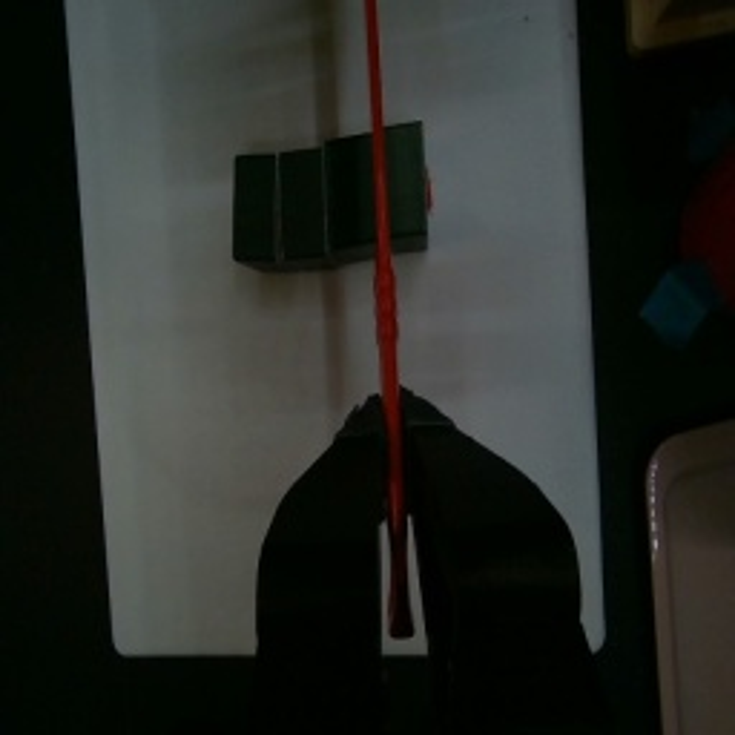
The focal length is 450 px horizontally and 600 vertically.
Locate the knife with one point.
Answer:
(380, 176)

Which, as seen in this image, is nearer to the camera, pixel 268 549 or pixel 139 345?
pixel 268 549

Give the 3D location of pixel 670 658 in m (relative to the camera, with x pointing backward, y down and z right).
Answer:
(-0.222, 0.109, 0.150)

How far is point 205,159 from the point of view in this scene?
0.813 ft

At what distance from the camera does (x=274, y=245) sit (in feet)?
0.661

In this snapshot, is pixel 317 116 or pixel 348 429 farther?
pixel 317 116

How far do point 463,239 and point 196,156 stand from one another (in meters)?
0.151

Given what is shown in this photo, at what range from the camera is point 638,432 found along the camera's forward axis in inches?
8.88

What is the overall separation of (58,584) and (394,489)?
260 mm

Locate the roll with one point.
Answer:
[317, 205]

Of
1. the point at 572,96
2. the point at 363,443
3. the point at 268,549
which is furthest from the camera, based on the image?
the point at 572,96

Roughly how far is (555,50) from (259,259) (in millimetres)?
167

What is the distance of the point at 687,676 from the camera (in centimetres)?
22.4

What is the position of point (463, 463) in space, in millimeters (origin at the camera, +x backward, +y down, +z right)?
(-93, 15, 19)

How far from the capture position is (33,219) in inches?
10.19

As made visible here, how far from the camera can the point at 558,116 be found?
225 millimetres

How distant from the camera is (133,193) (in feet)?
0.831

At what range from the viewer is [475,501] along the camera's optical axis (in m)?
0.081

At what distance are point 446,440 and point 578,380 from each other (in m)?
0.154
